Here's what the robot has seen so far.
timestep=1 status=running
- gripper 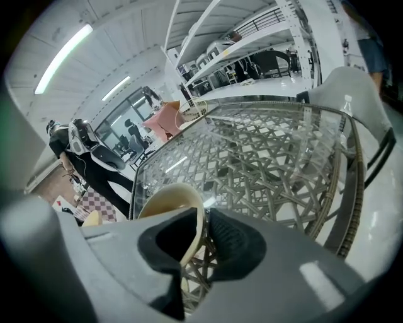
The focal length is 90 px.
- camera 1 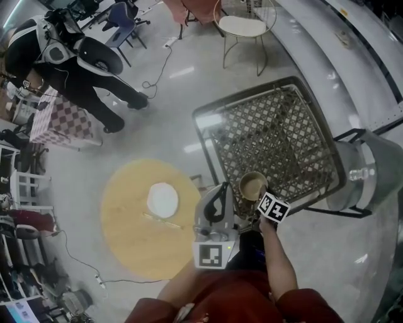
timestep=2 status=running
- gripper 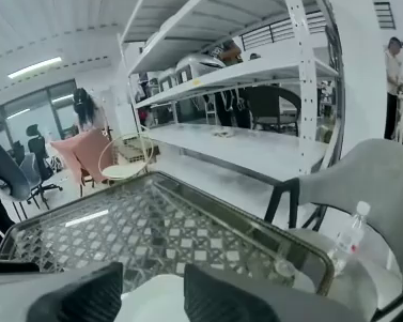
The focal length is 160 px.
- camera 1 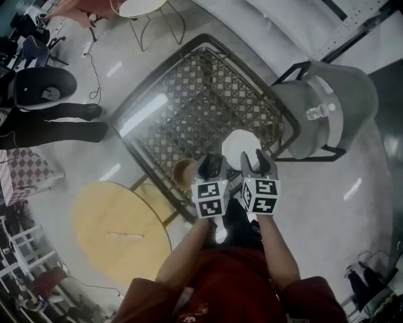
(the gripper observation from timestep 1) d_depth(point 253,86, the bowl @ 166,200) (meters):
0.59
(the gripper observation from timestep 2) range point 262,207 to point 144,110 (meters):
4.86
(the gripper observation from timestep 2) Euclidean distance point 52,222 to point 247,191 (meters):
1.34
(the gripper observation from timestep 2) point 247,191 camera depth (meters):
1.38
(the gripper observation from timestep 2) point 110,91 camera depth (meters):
4.18
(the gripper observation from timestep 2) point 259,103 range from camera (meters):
1.41
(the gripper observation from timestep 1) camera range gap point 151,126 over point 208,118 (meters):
1.04
